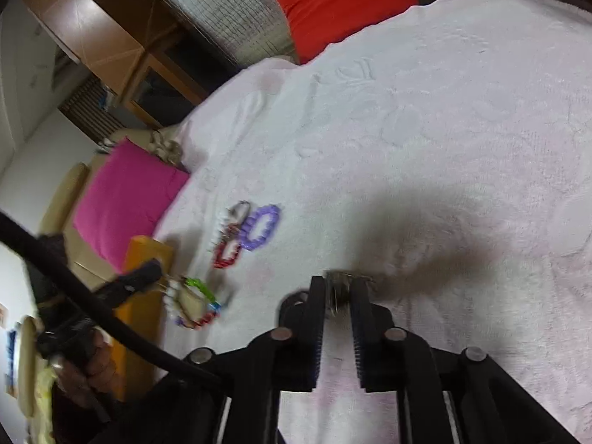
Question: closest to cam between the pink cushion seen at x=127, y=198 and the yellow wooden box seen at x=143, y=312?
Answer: the yellow wooden box

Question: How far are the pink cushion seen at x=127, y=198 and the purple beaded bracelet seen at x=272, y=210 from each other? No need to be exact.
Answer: around 62 cm

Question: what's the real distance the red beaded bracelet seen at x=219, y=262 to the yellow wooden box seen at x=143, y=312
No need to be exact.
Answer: around 21 cm

